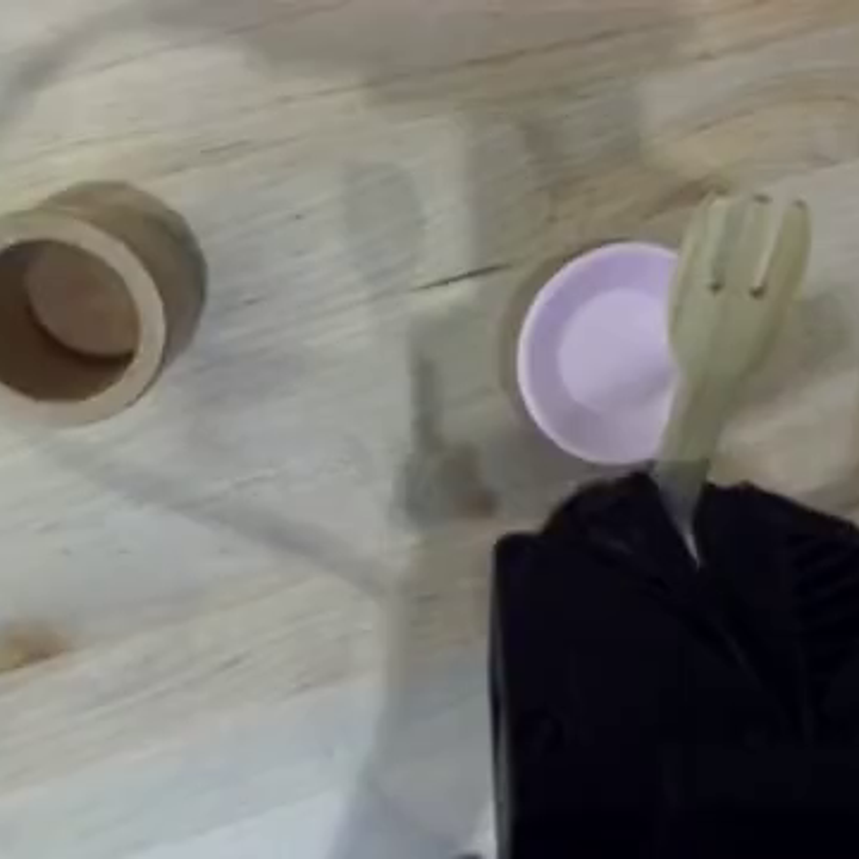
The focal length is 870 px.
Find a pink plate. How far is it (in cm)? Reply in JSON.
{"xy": [595, 356], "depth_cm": 31.3}
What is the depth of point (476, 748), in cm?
35.7
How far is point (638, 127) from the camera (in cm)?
29.8
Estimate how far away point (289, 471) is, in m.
0.312
